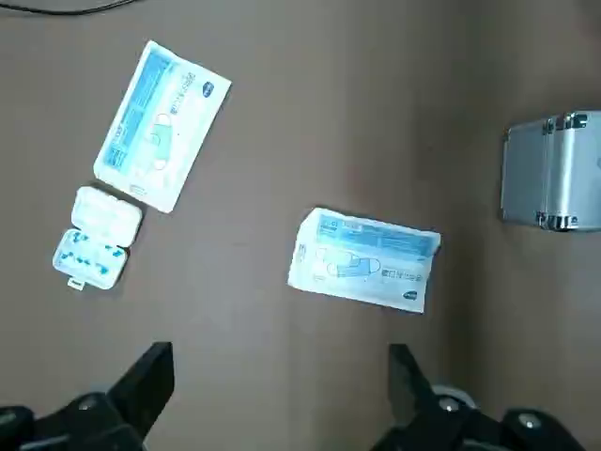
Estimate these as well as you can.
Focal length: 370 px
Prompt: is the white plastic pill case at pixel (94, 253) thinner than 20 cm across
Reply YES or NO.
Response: YES.

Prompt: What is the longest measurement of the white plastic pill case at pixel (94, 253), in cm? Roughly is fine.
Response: 18 cm.

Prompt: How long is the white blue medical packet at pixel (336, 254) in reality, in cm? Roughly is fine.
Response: 24 cm.

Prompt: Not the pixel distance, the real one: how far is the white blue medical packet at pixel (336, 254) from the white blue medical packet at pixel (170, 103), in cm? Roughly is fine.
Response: 37 cm.

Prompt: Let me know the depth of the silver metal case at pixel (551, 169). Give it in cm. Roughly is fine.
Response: 49 cm.

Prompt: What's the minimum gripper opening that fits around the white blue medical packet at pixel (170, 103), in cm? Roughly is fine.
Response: 15 cm.

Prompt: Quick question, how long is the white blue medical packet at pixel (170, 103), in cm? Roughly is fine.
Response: 24 cm.

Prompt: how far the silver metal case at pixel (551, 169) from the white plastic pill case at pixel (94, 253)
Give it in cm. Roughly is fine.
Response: 72 cm.

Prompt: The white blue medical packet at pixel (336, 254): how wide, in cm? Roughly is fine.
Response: 14 cm.

